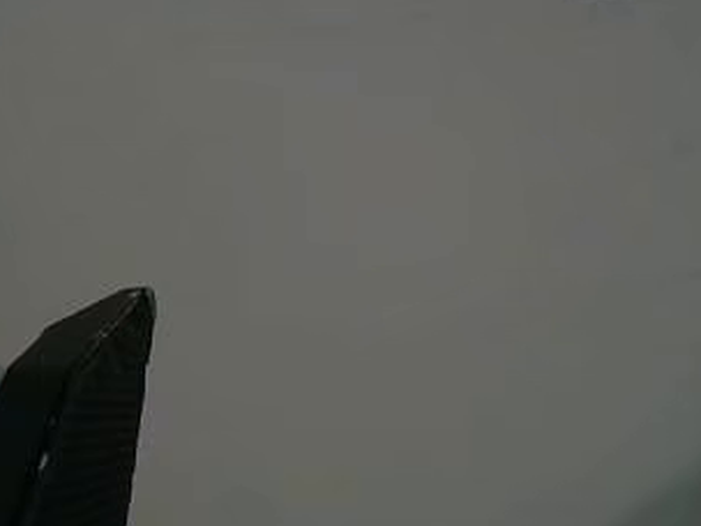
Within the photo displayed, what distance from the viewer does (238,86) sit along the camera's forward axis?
0.395 metres

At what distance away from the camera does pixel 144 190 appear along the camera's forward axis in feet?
1.152

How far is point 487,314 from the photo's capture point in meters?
0.310

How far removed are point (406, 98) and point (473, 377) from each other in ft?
0.466

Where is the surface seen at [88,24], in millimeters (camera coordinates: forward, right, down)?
(429, -122, -112)

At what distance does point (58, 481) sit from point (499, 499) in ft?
0.687

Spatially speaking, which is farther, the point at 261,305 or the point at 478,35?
the point at 478,35

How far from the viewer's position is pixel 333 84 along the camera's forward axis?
1.300ft

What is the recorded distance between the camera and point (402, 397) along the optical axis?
11.43 inches

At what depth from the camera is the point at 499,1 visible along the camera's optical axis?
0.436 metres

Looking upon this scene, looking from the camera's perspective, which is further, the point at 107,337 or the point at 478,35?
the point at 478,35

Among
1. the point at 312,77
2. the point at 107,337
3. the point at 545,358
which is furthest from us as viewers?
the point at 312,77

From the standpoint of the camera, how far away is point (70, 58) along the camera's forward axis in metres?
0.409

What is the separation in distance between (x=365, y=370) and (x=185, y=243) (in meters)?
0.083

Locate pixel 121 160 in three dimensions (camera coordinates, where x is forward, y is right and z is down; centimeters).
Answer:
(36.3, -8.9, -4.0)

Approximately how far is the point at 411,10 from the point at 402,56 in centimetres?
3.7

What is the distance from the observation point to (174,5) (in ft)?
1.441

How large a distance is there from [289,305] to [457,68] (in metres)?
0.150

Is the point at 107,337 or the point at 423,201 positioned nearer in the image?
the point at 107,337

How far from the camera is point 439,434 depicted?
0.283m

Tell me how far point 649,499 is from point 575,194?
0.388ft

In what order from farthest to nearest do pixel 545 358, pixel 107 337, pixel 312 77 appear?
pixel 312 77 → pixel 545 358 → pixel 107 337

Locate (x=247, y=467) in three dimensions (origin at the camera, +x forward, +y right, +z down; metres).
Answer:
(0.275, -0.030, 0.059)
